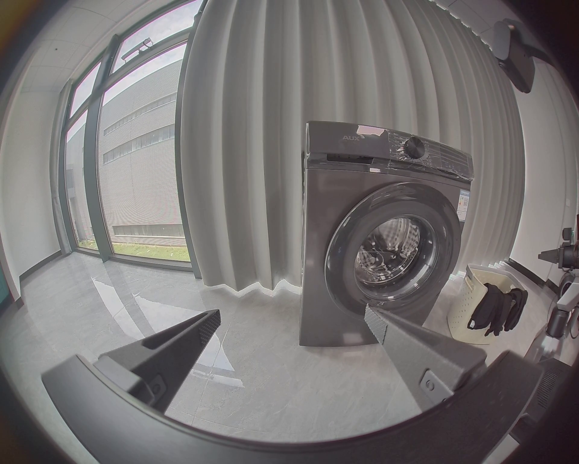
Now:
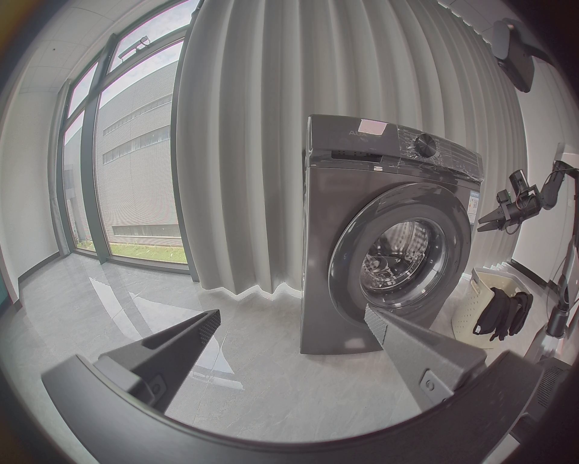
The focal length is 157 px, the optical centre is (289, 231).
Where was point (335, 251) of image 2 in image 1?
[331, 244]
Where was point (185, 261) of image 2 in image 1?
[187, 259]
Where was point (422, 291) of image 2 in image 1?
[415, 285]
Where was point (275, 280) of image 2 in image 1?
[275, 277]
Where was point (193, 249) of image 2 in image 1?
[196, 246]
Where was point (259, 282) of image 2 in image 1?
[259, 279]
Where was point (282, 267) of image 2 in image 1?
[282, 264]
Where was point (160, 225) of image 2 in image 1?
[160, 224]
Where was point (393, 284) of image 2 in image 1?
[387, 279]
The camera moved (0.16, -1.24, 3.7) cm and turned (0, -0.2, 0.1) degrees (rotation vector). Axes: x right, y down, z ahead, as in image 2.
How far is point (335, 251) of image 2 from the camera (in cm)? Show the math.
Match in image 1: (331, 244)
Lens distortion: small
With the camera's turn undone = (331, 244) rotated by (0, 0.2, -0.1) degrees = (332, 244)
Parallax in y = 244 - 251 = -7 px, too small to triangulate
Depth: about 35.9 cm
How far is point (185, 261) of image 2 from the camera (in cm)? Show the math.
Match in image 1: (187, 259)
Lens distortion: too large to triangulate
Depth: about 120.9 cm
